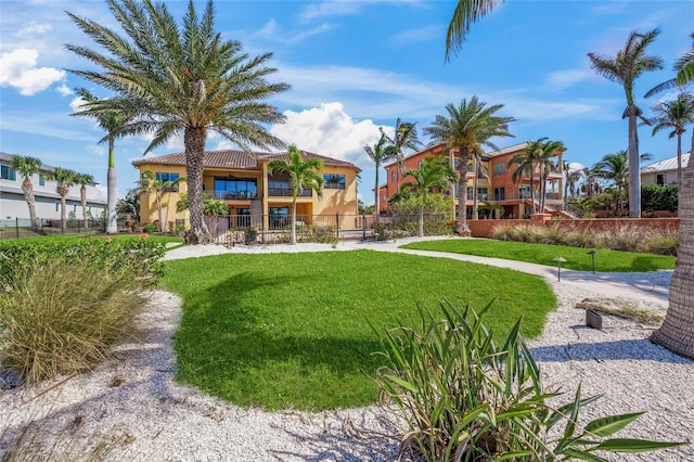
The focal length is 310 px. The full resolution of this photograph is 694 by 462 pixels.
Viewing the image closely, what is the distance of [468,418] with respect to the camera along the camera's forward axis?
1.94 meters

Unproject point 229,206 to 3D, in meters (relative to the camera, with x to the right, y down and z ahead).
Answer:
(-12.80, -2.65, 33.91)

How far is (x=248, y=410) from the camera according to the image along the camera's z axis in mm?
3404

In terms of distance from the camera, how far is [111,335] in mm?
4680

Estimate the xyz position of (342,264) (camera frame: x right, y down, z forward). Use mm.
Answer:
(-176, 1190, 11211)

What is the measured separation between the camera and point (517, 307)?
21.1 feet

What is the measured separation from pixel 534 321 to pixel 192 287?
7.92m

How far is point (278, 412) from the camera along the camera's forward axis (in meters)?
3.36

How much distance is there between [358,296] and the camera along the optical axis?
6.93m

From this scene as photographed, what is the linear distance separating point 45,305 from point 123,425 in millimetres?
2246

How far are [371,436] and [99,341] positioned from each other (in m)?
4.04

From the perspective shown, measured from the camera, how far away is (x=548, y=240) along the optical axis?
18.5 m

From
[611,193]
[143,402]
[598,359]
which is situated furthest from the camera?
[611,193]

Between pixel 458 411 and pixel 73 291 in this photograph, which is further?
pixel 73 291

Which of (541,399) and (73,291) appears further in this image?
(73,291)

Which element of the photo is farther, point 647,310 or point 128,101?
point 128,101

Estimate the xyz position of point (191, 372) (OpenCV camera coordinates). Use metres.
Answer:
(-2.07, 1.88, 4.14)

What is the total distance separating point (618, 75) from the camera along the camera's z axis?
21.7 meters

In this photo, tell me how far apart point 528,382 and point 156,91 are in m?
17.1

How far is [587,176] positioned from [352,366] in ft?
208

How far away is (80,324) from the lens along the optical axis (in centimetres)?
435

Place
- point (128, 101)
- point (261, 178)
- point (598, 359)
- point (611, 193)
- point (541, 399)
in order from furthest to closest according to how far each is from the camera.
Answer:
1. point (611, 193)
2. point (261, 178)
3. point (128, 101)
4. point (598, 359)
5. point (541, 399)

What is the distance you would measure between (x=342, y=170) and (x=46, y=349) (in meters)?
31.9
